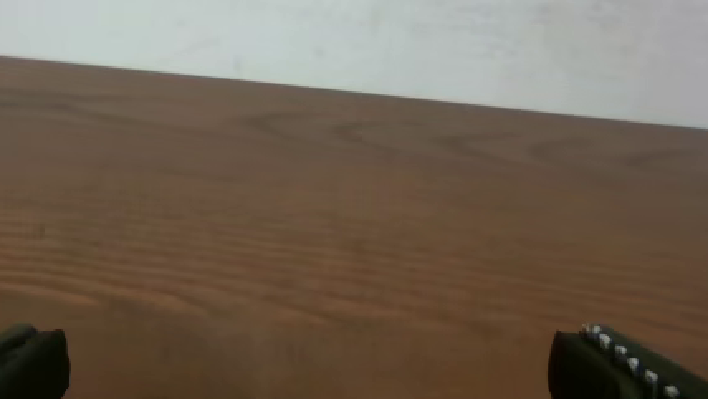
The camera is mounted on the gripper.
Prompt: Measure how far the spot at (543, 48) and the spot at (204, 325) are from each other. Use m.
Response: Roughly 0.485 metres.

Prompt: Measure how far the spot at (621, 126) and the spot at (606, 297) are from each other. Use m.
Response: Roughly 0.332 metres.

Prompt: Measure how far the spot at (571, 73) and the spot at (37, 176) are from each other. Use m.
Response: Roughly 0.558 metres.

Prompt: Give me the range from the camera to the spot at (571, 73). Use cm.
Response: Approximately 62.7 centimetres.

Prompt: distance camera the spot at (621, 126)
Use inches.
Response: Somewhere near 25.7 inches.

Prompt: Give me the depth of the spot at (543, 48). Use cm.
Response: It's roughly 60.8 centimetres from the lens.

